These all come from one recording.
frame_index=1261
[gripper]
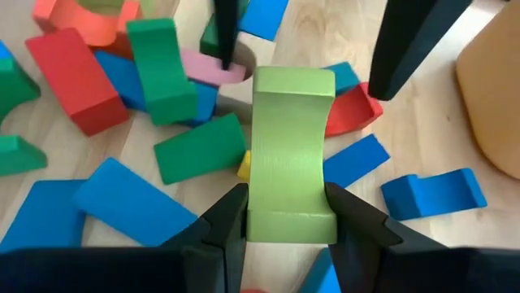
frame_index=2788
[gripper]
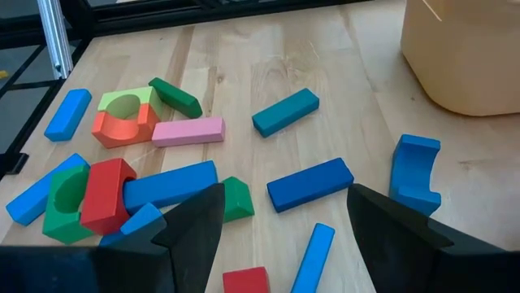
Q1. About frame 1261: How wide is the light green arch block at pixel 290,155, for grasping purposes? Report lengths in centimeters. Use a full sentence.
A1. The estimated width of the light green arch block at pixel 290,155 is 2.8 cm.

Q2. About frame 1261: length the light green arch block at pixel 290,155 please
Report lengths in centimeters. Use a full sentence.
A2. The overall length of the light green arch block at pixel 290,155 works out to 5.9 cm.

